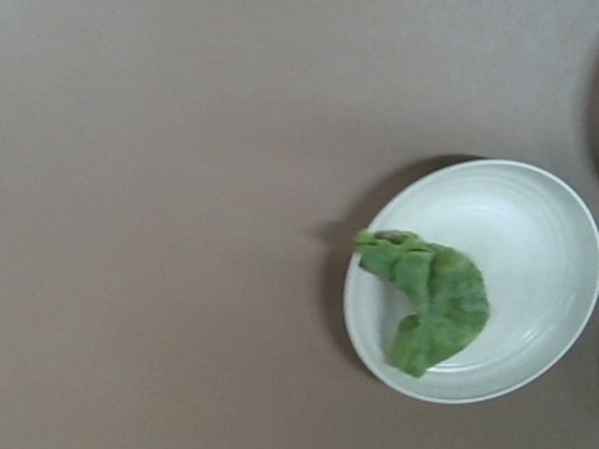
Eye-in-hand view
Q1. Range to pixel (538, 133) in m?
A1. Approximately 0.499 m

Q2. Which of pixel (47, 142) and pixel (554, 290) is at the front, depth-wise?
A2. Pixel (47, 142)

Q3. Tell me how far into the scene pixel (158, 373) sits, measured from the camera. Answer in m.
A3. Approximately 0.504 m

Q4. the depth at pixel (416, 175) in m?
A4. Approximately 0.493 m

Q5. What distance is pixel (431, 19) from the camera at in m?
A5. Approximately 0.462 m

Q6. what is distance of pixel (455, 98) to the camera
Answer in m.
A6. Approximately 0.481 m

